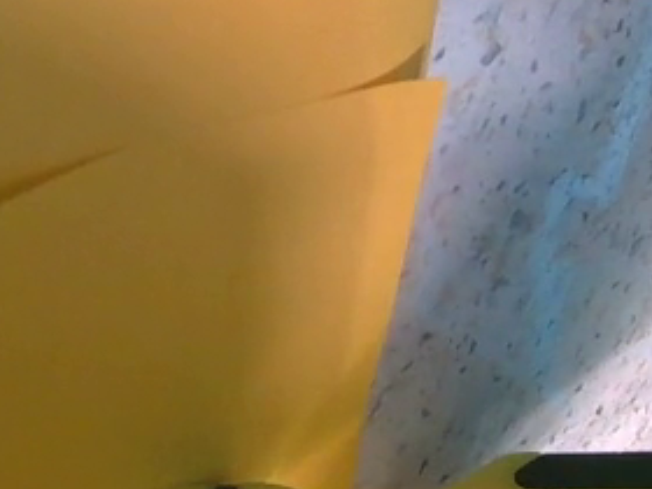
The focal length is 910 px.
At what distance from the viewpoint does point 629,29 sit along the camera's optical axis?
0.388ft

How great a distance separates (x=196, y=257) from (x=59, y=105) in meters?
0.020

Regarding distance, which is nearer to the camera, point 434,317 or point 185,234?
point 185,234

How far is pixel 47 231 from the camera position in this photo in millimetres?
62

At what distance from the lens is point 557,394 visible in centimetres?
15.9

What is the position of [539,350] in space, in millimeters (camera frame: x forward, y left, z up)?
(143, -32, -16)

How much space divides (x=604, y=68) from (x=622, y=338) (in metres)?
0.069

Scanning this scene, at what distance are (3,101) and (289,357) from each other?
0.044 metres

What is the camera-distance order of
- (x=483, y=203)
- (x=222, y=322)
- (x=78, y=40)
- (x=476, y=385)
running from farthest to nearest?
1. (x=476, y=385)
2. (x=483, y=203)
3. (x=222, y=322)
4. (x=78, y=40)

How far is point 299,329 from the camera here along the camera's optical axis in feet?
0.294

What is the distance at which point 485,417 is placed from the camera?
0.139 metres

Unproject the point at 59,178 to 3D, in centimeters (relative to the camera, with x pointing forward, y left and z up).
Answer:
(6.1, 1.8, 0.5)

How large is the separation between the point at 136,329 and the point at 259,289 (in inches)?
0.54

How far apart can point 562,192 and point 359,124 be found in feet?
0.166

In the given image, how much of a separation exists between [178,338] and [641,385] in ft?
0.462

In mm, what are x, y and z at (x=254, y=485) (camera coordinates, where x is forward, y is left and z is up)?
(87, 7, -23)

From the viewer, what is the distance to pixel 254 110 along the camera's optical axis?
0.237 ft

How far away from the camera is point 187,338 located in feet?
0.255

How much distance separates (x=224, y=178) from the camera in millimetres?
72

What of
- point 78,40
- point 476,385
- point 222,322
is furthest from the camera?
point 476,385

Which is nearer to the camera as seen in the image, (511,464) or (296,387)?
(296,387)

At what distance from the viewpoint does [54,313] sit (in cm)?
6.5

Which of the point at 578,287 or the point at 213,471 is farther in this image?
the point at 578,287
